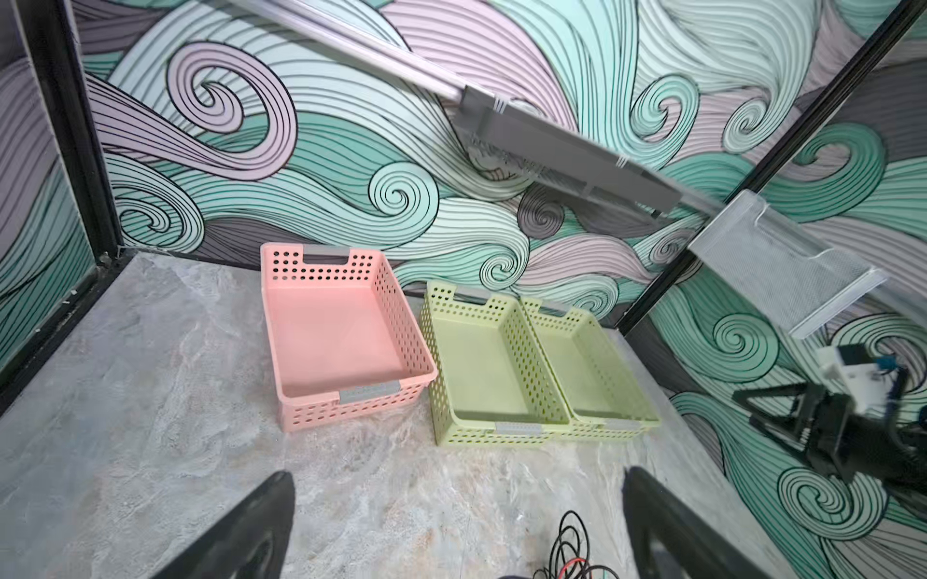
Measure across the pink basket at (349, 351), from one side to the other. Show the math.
Actual span ≈ 22.6 cm
Opposite edges: (269, 338), (414, 318)
Span in the image = √((414 - 269)² + (338 - 318)²) = 146 px
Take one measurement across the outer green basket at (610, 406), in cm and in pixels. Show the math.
Actual span ≈ 29.9 cm
Opposite edges: (575, 307), (611, 439)
Span in the image = √((611 - 575)² + (439 - 307)²) = 137 px
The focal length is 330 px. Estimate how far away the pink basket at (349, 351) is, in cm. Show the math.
Depth = focal length × actual span / span in the image = 330 × 22.6 / 146 = 51.1 cm
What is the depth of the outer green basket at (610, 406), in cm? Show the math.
Depth = focal length × actual span / span in the image = 330 × 29.9 / 137 = 72.0 cm
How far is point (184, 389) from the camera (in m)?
0.414
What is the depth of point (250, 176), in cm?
54.1
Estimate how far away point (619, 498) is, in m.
0.548
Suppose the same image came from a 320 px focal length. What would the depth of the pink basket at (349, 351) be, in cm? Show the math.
Depth = focal length × actual span / span in the image = 320 × 22.6 / 146 = 49.5 cm
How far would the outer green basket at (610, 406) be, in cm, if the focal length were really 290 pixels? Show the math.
Depth = focal length × actual span / span in the image = 290 × 29.9 / 137 = 63.3 cm
